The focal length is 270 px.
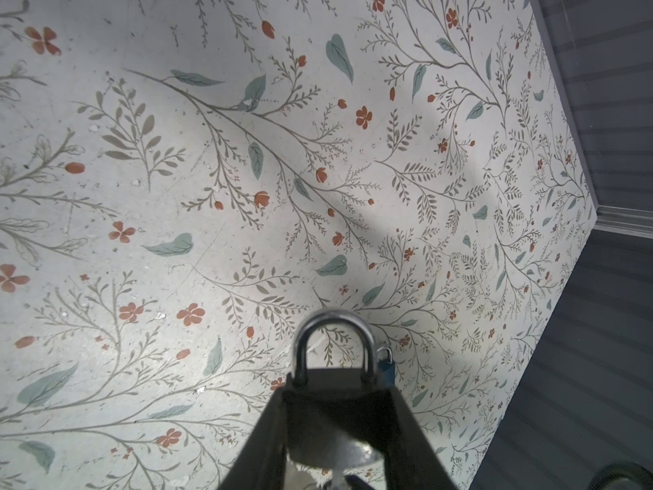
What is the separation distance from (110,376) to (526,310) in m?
0.596

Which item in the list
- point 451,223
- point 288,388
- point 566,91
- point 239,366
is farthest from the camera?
point 566,91

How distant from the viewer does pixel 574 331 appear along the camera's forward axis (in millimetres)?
571

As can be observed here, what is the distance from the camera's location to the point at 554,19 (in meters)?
0.354

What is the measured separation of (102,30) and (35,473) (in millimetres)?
250

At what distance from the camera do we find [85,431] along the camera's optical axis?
18.6cm

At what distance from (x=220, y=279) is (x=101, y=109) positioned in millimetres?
116

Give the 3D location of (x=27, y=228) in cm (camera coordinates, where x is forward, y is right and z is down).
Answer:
(15.0, -15.9, -0.8)

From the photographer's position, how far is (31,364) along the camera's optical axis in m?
0.164

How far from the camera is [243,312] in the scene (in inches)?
8.70

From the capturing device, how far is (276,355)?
0.807ft

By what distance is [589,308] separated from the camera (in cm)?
56.7

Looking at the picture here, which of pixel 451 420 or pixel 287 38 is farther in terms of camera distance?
pixel 451 420

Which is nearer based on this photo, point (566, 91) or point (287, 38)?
point (287, 38)

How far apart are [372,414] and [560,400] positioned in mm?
695

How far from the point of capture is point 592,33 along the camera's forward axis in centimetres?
34.3

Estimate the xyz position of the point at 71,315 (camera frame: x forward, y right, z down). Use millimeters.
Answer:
(168, -152, 39)

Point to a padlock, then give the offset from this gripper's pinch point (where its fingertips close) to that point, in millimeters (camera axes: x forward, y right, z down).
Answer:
[334, 423], offset (-9, 1, 1)
